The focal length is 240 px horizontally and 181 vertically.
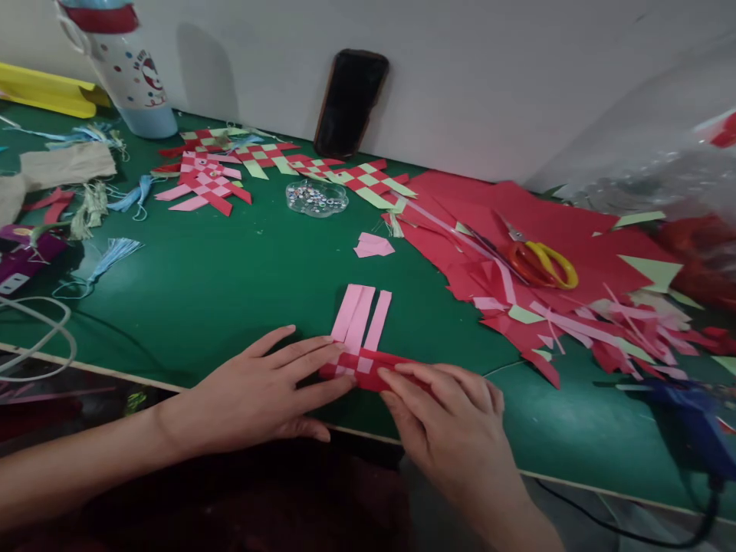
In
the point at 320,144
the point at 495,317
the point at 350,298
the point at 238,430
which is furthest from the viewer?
the point at 320,144

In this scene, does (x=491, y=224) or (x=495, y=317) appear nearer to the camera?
(x=495, y=317)

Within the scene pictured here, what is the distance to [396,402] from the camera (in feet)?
0.751

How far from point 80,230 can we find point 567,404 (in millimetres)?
632

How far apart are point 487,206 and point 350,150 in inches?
10.78

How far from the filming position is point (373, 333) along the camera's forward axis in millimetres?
288

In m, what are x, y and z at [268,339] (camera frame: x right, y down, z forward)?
(-0.101, 0.085, 0.227)

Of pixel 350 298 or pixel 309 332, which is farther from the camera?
pixel 350 298

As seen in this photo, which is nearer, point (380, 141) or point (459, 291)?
point (459, 291)

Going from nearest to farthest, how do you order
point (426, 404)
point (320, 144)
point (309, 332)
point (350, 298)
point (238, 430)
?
point (238, 430) < point (426, 404) < point (309, 332) < point (350, 298) < point (320, 144)

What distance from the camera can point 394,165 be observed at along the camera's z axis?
48.4cm

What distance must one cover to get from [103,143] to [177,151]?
0.109 m

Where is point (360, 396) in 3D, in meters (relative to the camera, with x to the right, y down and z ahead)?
(-0.010, 0.163, 0.254)

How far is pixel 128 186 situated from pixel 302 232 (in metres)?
0.277

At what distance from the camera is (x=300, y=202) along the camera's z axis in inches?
14.20

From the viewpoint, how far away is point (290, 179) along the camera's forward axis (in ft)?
1.260

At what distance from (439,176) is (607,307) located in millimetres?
373

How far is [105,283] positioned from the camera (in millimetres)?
204

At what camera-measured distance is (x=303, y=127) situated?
43.3 centimetres

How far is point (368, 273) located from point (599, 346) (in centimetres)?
31.5

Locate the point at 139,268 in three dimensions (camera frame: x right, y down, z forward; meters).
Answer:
(-0.268, -0.010, 0.225)

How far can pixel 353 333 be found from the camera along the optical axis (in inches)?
11.01

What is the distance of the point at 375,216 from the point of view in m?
0.399
